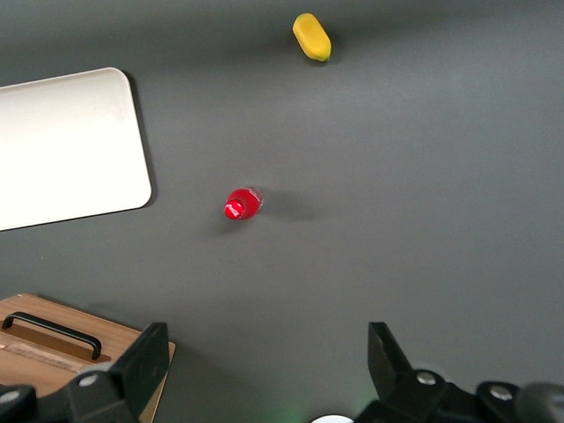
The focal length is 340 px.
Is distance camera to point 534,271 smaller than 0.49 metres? No.
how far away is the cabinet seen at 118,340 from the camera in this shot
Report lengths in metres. 0.650 metres.
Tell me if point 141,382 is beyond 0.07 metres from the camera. Yes.
